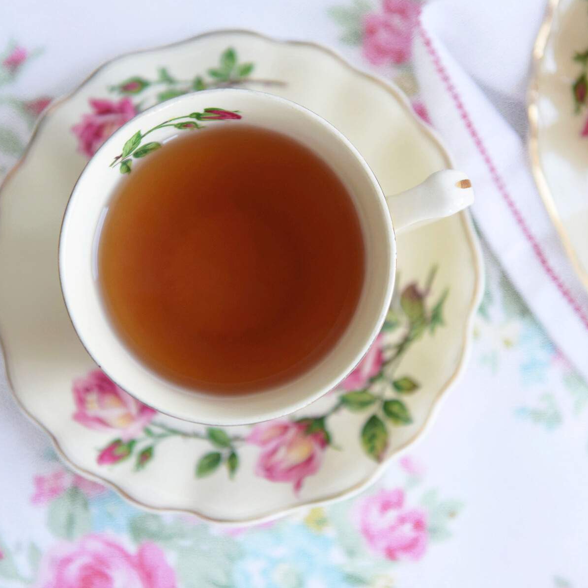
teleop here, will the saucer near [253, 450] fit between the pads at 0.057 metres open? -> No.
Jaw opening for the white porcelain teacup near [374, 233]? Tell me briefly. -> 0.086 metres wide.
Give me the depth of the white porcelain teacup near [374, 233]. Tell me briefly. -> Around 0.242 metres.
